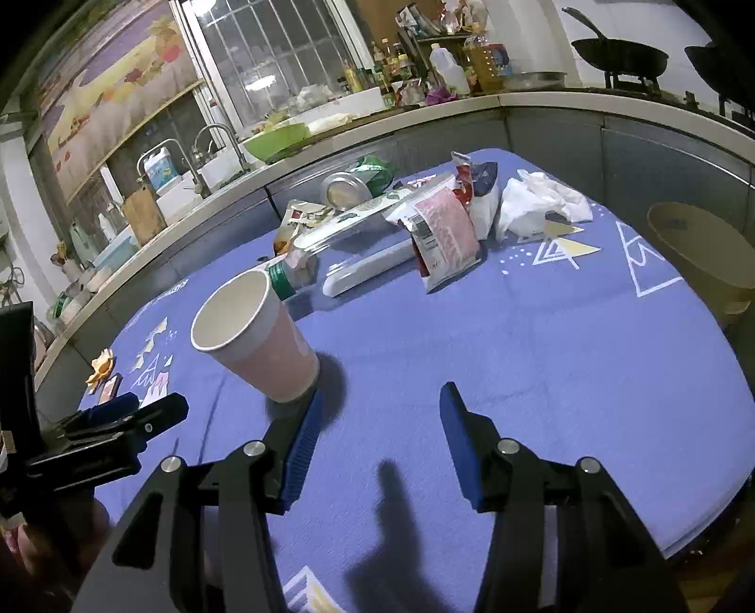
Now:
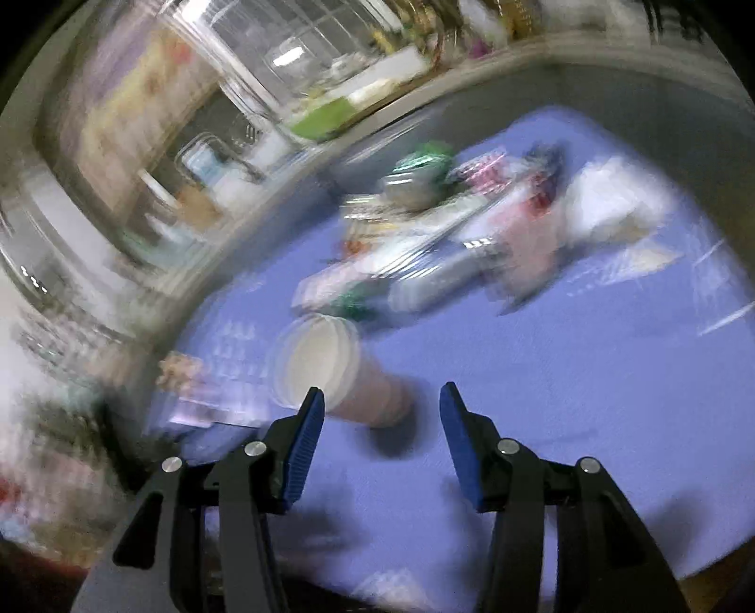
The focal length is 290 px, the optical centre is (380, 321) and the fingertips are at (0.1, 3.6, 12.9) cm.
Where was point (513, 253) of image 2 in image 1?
[434, 233]
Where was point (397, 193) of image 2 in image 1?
[335, 191]
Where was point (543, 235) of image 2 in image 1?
[467, 222]
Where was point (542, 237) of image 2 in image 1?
[465, 224]
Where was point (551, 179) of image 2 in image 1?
[481, 181]
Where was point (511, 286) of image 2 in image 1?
[432, 267]
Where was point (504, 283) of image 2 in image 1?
[425, 265]
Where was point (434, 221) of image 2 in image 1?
[366, 208]
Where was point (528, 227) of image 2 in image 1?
[452, 211]
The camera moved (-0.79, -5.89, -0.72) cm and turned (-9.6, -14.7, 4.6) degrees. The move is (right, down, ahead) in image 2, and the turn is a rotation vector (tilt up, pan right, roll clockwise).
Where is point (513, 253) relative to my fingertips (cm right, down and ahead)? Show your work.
Same point in image 1: (434, 233)
Lens distortion: small
Corrected for the turn = (434, 233) rotated by (9.6, 14.7, -4.6) degrees = (513, 157)
Parallax in y = 157 − 253 = -96 px
Pixels from centre = 157 − 321 = -164 px
Depth = (focal length × move down − pixels from centre × move ahead) ÷ parallax = (290 × (-5.89) − (-164) × (-0.72)) ÷ (-96) = (-1708.1 − 118.08) ÷ (-96) = -1826.18 ÷ (-96) = 19.0 cm
Right of the camera ≈ 9.5 cm
Down from the camera ≈ -4.9 cm
From the fingertips = (right, down, depth) − fingertips = (9.5, -4.9, 19.0) − (0.1, 3.6, 12.9) = (9.4, -8.5, 6.1) cm
Between the fingers? no
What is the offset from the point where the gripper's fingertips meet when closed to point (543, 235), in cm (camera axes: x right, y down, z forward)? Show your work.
Same point in image 1: (467, 222)
Lens distortion: large, but it has little effect on this depth
Corrected for the turn = (467, 222) rotated by (9.6, 14.7, -4.6) degrees = (556, 135)
Parallax in y = 135 − 235 = -100 px
Pixels from centre = 135 − 321 = -186 px
Depth = (focal length × move down − pixels from centre × move ahead) ÷ parallax = (290 × (-5.89) − (-186) × (-0.72)) ÷ (-100) = (-1708.1 − 133.92) ÷ (-100) = -1842.02 ÷ (-100) = 18.4 cm
Right of the camera ≈ 12.1 cm
Down from the camera ≈ -6.4 cm
From the fingertips = (right, down, depth) − fingertips = (12.1, -6.4, 18.4) − (0.1, 3.6, 12.9) = (12.0, -10.0, 5.5) cm
Between the fingers? no
